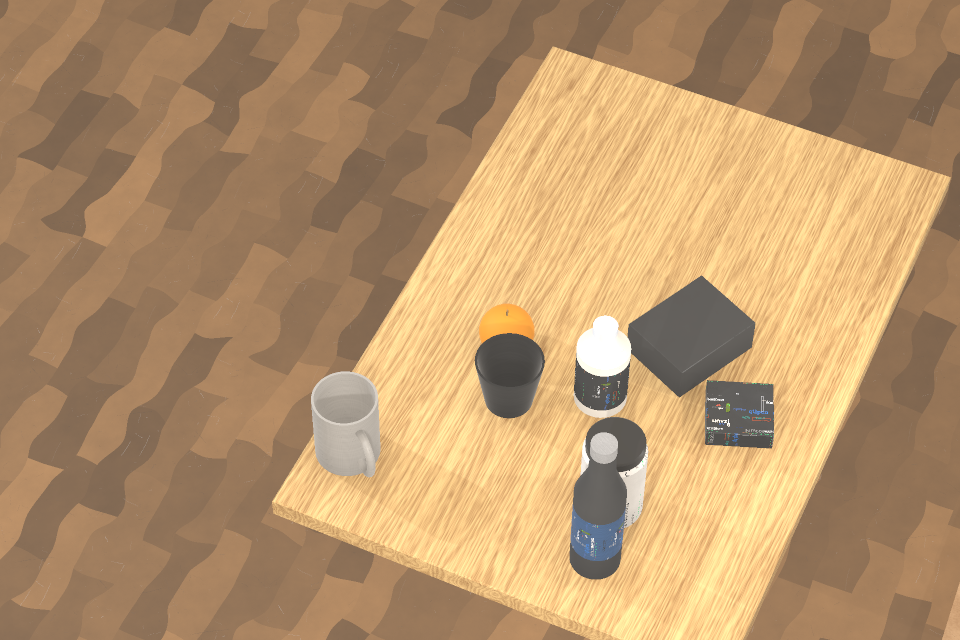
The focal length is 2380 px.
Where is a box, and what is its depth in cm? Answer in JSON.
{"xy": [690, 336], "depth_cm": 291.2}
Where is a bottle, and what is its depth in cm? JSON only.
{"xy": [598, 512], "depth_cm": 264.7}
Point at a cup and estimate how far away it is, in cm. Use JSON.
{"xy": [509, 373], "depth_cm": 292.2}
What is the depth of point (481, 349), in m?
2.87
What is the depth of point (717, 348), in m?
2.90
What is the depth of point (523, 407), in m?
2.88
